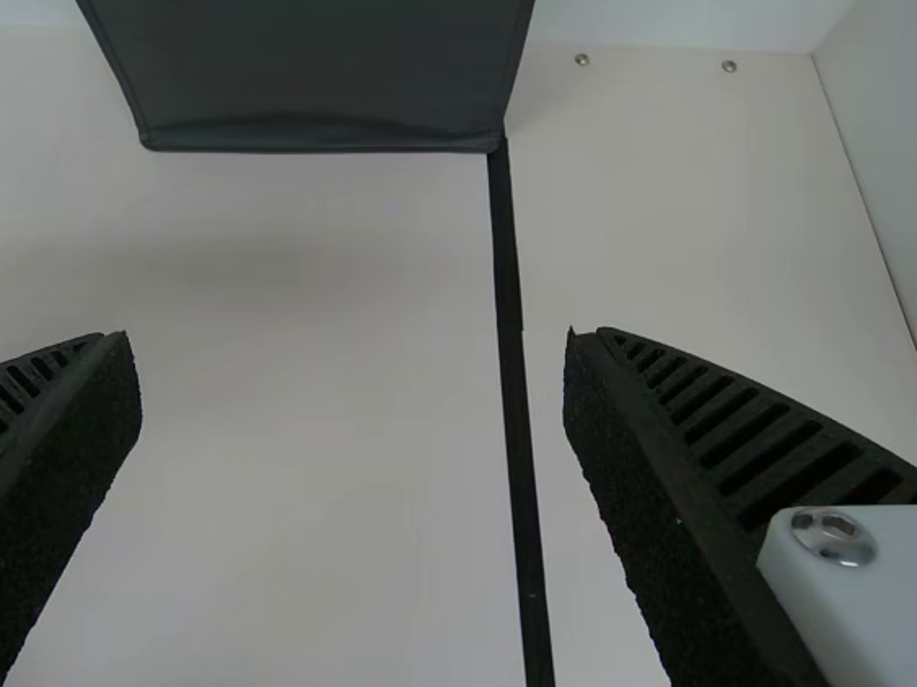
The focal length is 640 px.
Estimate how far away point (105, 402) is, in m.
0.10
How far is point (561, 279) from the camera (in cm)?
48.9
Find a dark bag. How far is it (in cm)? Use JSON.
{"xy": [295, 35], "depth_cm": 41.5}
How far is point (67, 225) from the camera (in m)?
0.49
